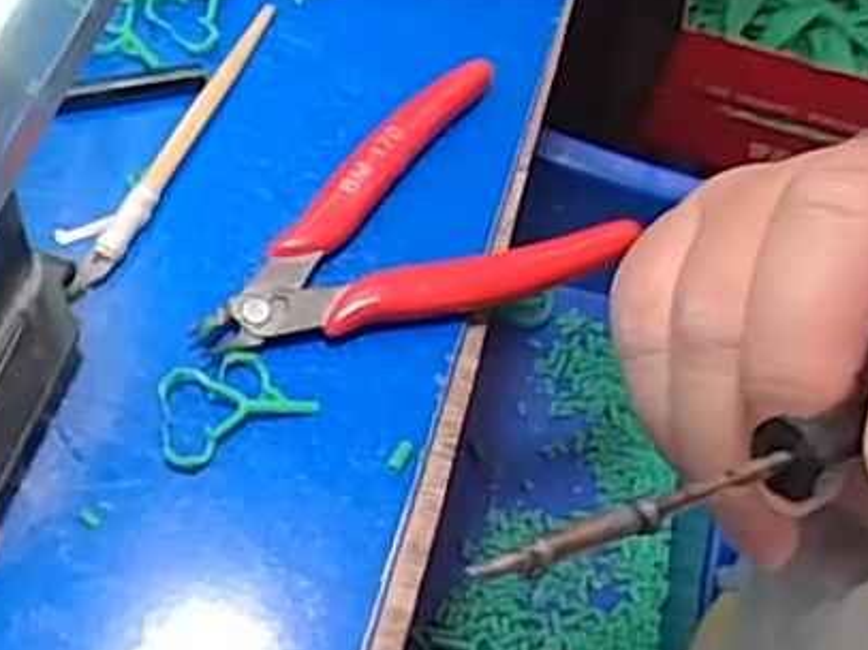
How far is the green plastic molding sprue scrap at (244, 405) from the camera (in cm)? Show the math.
Endpoints: (169, 468), (316, 400)
Real size: about 4.2 cm
Size in pixels = sqrt((316 - 169)^2 + (468 - 400)^2) = 162 px
Focal length: about 1220 px
Depth = focal length * real size / size in pixels = 1220 * 4.2 / 162 = 31.6 cm
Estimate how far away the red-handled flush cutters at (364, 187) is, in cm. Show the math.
Endpoints: (199, 338), (492, 65)
Real size: about 11.0 cm
Size in pixels = sqrt((492 - 199)^2 + (338 - 65)^2) = 400 px
Depth = focal length * real size / size in pixels = 1220 * 11.0 / 400 = 33.5 cm
